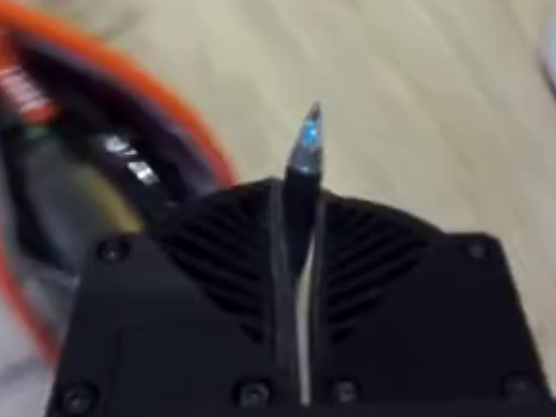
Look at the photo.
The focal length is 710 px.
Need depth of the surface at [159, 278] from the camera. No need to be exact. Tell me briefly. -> Looks like 15 centimetres.
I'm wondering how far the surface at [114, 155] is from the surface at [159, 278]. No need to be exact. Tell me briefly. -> Estimated: 12 centimetres.
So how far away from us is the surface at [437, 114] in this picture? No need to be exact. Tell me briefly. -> Estimated at 38 centimetres.
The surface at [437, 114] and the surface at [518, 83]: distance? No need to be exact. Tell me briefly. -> Best guess: 5 centimetres.
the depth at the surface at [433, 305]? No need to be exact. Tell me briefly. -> Roughly 14 centimetres from the viewpoint.
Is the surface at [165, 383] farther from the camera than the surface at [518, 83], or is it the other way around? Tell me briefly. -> That's the surface at [518, 83].
